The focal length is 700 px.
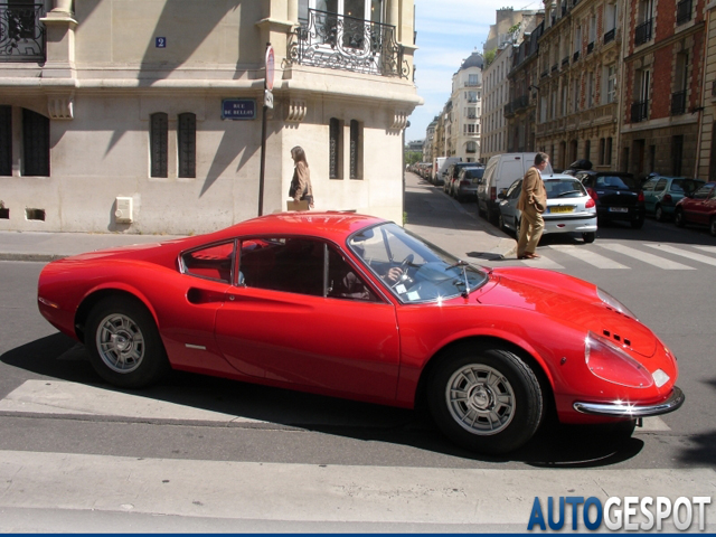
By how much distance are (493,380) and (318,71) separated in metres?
12.0

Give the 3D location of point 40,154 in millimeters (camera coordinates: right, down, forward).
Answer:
(-6826, -2444, 15086)

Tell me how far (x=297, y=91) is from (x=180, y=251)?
992cm

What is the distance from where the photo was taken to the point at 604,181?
21219mm

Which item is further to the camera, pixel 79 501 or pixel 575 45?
pixel 575 45

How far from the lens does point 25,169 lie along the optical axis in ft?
49.6

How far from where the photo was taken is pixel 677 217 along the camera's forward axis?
21.5 metres

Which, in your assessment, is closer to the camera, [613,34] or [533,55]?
[613,34]

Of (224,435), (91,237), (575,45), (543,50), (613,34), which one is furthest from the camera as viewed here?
(543,50)

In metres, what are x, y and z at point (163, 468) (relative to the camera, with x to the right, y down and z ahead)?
(-1.09, 1.12, 3.93)

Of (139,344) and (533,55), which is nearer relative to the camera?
(139,344)

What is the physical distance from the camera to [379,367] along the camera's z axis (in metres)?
4.27

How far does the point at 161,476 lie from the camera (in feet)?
12.6

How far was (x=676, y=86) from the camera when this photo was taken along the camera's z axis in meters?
32.6

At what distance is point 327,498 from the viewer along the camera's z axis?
11.8 feet

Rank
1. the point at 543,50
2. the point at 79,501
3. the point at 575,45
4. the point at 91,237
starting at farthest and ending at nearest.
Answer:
1. the point at 543,50
2. the point at 575,45
3. the point at 91,237
4. the point at 79,501

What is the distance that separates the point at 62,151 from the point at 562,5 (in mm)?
46148

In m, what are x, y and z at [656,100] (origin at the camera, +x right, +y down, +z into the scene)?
(14.66, -8.28, 34.47)

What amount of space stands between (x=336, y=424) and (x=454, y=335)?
1.08m

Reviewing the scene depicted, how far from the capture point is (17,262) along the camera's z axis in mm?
11742

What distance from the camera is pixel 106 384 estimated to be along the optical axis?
17.5 ft

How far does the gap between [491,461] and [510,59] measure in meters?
75.0

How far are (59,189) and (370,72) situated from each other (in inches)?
287
